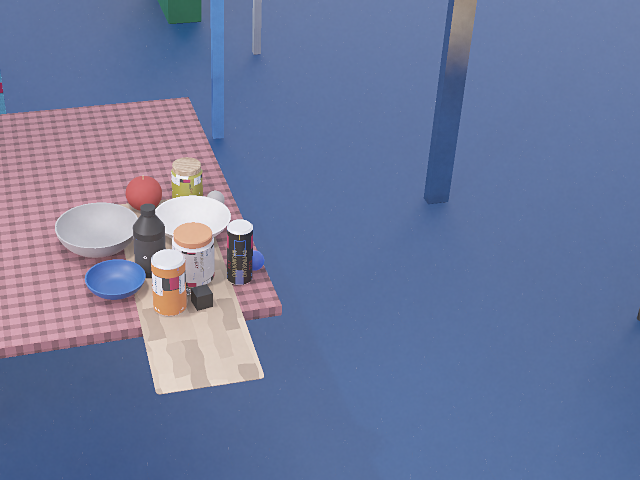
A straight line from the point at x=468, y=169 to the bottle seen at x=148, y=237 would be 1.99 m long.
In the real scene, the jar seen at x=195, y=252 and the bowl seen at x=193, y=212 are separated by 0.28 m, point to point.
The point at x=468, y=169 is farther from the camera than the bowl seen at x=193, y=212 by 1.50 m.
Between the point at x=252, y=212 and the jar seen at x=195, y=252, the one that comes first in depth is the jar seen at x=195, y=252.
Between the point at x=174, y=429 and the block seen at x=201, y=297, the more distant from the lens is the point at x=174, y=429.
